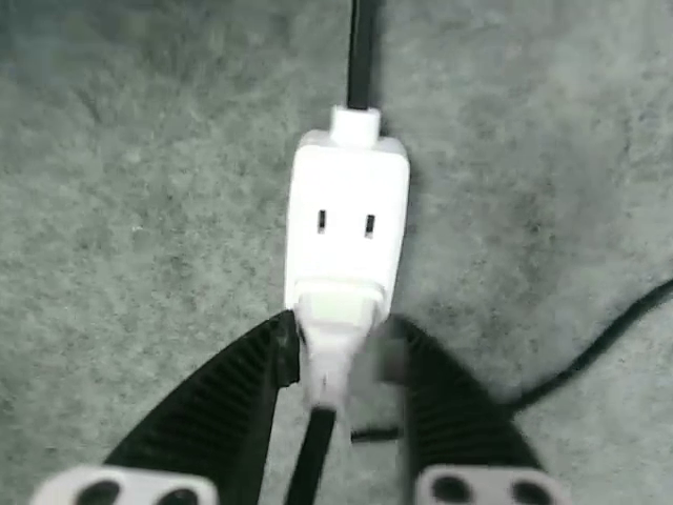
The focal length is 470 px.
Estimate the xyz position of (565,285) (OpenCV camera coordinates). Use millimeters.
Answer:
(68, 10, 149)

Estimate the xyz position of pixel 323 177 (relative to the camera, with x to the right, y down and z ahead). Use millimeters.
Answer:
(-6, -18, 115)

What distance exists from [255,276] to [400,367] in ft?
0.20

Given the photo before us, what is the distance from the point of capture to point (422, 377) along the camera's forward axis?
0.340 ft

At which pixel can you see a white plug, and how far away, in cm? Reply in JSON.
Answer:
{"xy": [333, 316], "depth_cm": 12.4}

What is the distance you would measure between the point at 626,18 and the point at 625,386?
12.2 cm

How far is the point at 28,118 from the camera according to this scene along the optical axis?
12.6 cm

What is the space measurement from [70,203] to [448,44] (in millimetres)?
113

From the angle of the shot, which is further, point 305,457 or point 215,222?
point 215,222

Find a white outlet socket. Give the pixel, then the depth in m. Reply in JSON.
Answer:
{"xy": [347, 215], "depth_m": 0.118}

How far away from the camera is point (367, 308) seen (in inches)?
4.89

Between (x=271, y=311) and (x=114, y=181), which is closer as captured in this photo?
(x=114, y=181)

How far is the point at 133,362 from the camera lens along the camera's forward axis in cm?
16.5

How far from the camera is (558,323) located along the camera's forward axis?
6.13 inches

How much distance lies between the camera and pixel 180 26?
0.378ft

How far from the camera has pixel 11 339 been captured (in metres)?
0.16

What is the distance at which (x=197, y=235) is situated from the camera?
142mm

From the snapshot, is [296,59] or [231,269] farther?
[231,269]

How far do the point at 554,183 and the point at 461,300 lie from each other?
0.148ft
